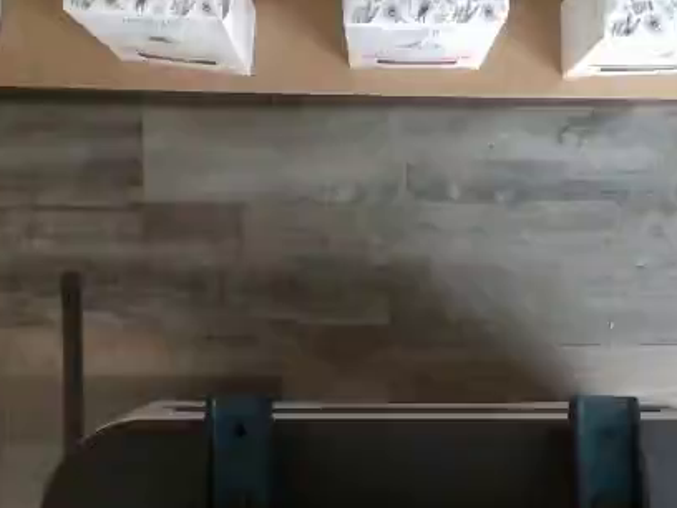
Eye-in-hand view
- Are the camera and the grey wood-look floor at pixel (435,233) separated by more than 50cm?
= yes
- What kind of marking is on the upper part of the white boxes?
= They have a dark printed design that looks like flowers and leaves.
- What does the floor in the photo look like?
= Greyish-brown wood-look planks
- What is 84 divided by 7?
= 84 divided by 7 is 12.
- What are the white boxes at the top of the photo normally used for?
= Boxes like these are normally used to hold or package things.
